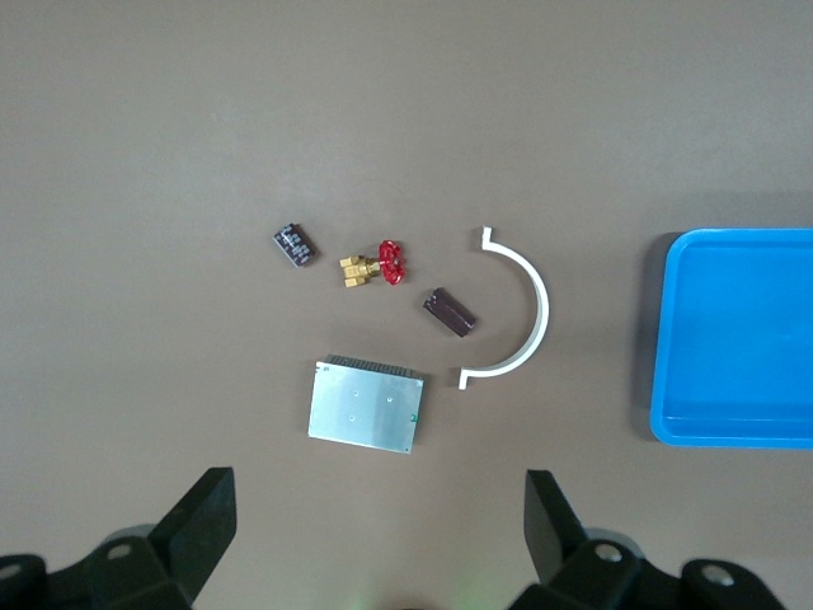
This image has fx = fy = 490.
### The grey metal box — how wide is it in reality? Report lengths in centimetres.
13.1

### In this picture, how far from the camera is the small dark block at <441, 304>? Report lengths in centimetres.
58.3

